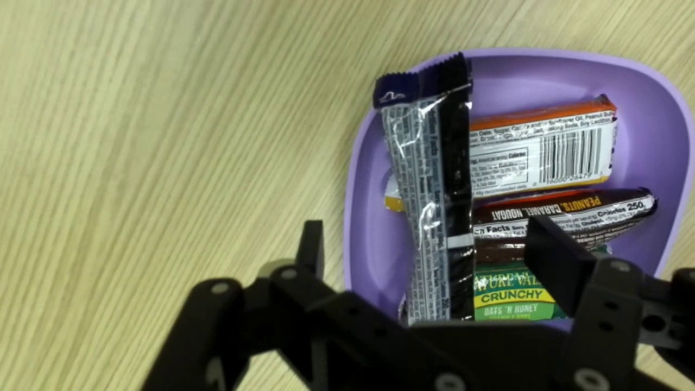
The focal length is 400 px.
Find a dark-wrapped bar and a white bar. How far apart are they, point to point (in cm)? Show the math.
Dark-wrapped bar: at (434, 189), depth ≈ 19.0 cm
White bar: at (549, 152), depth ≈ 20.1 cm
Difference in the image plane ≈ 6.3 cm
Depth difference = 20.1 − 19.0 = 1.1 cm
Total distance = √(difference in the image plane² + depth difference²) = √(6.3² + 1.1²) = 6.4 cm
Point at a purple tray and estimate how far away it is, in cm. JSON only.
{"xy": [543, 82], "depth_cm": 21.5}
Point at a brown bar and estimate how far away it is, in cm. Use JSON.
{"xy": [586, 217], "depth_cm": 21.4}
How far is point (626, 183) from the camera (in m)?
0.236
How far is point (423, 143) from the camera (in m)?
0.182
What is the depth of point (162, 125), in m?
0.217
